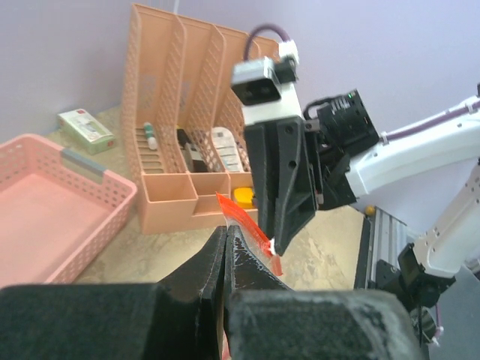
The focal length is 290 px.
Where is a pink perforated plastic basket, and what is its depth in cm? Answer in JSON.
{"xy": [65, 205], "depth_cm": 49.5}
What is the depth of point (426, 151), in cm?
34.2
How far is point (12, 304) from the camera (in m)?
0.03
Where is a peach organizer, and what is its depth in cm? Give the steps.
Pixel: (182, 58)
Opposite edges: (183, 16), (189, 229)
Apparent span = sqrt((189 - 183)^2 + (229 - 16)^2) = 213 px
Actual span: about 41.5 cm
Depth = focal length * actual span / apparent span = 290 * 41.5 / 213 = 56.5 cm
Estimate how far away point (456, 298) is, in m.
0.67
